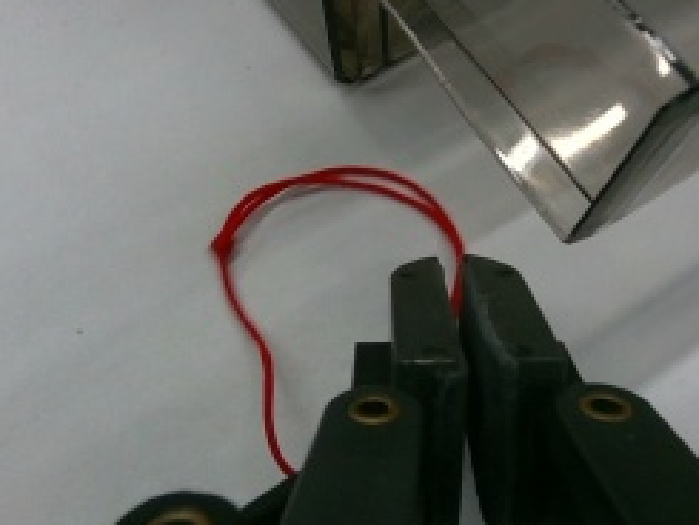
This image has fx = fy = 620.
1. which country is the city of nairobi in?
nairobi is in kenya.
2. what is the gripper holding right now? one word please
cord
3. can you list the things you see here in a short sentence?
there's a looped red cord, a black gripper, and some smoky clear plastic on a white surface.
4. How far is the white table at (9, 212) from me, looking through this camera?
13.1 cm.
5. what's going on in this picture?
a dark gripper is pinching a thin red cord over a white surface, with a shiny see-through plastic object near the top right.
